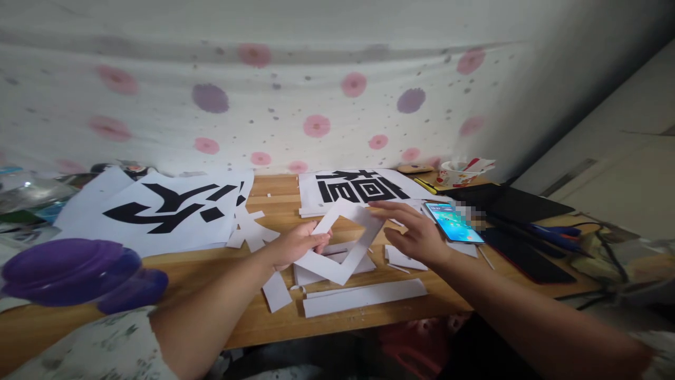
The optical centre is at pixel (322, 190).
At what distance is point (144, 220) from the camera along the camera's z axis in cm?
41.2

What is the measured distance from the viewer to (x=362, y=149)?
0.646 metres

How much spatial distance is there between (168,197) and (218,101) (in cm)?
39.7

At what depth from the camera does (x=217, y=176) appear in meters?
0.634

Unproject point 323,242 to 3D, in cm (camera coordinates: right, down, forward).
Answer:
(0.2, 11.0, 26.5)

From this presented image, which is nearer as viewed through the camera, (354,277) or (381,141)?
(354,277)

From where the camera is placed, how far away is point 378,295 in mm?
261

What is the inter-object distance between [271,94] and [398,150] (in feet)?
1.721

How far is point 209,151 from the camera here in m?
0.573

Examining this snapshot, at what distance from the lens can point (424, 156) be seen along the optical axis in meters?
0.720

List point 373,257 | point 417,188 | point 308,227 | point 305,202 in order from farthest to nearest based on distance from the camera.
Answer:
point 417,188
point 305,202
point 373,257
point 308,227

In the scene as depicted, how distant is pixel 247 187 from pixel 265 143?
21.0 centimetres

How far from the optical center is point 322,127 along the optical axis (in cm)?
56.5

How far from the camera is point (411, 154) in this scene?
695 millimetres

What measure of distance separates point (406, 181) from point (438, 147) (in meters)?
0.285

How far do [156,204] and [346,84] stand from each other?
27.47 inches

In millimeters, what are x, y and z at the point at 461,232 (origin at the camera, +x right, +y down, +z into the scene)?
(320, 126, 382)

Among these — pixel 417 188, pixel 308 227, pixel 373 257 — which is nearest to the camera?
pixel 308 227

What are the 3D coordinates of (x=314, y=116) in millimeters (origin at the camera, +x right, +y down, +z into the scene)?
(-26, -317, 537)

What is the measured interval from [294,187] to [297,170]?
14.2 centimetres

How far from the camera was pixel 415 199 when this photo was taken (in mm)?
492

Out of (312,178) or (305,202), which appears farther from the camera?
(312,178)

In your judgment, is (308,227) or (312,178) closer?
(308,227)
